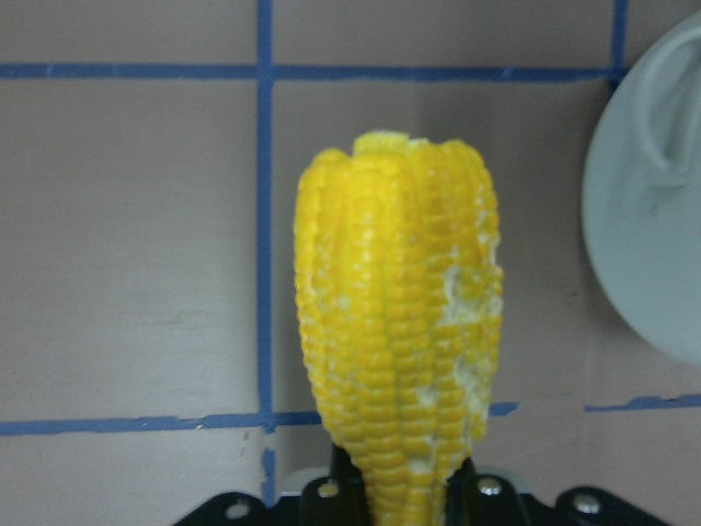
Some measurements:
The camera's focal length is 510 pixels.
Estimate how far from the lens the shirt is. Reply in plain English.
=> No shirt in view, so I can't say.
corn visible?
=> Yes.
